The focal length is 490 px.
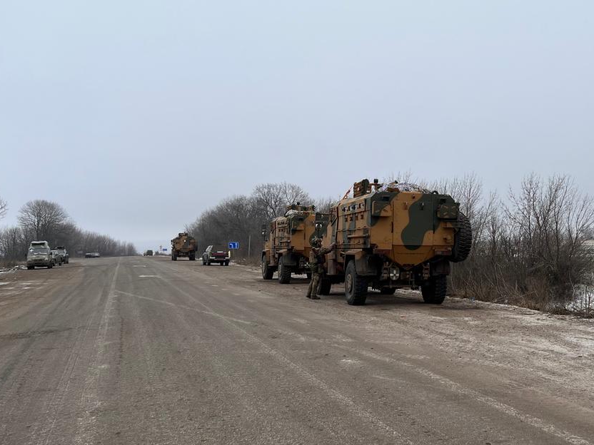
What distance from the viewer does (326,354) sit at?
22.7 ft

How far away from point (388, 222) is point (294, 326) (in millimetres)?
4387

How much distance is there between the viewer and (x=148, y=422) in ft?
14.4

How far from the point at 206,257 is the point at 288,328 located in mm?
39438

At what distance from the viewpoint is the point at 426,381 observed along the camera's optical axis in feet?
17.8

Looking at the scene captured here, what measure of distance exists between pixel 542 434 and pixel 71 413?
4175 millimetres

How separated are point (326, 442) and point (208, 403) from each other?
1.51 metres

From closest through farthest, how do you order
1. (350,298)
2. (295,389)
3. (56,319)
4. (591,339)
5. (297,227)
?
(295,389)
(591,339)
(56,319)
(350,298)
(297,227)

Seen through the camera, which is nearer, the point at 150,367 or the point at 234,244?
the point at 150,367

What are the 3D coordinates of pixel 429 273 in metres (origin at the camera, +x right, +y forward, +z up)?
(3.56, 12.87, -1.37)

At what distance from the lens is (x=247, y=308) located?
12.3 metres

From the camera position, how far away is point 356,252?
42.1 feet

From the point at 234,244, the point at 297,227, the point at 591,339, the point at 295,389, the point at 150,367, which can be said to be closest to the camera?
the point at 295,389

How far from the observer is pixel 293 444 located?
3.80 meters

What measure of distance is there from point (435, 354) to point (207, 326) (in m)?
4.46

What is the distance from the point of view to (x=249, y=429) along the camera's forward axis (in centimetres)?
415

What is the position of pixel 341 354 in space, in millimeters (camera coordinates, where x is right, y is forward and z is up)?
(635, 6854, -1871)

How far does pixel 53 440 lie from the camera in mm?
4059

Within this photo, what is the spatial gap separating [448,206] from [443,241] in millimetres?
934

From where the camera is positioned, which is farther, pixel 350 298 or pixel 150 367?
pixel 350 298

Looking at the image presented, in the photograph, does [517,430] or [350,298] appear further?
[350,298]

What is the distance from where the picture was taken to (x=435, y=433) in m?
3.91

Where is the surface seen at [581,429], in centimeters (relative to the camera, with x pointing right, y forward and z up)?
(237, 390, -173)
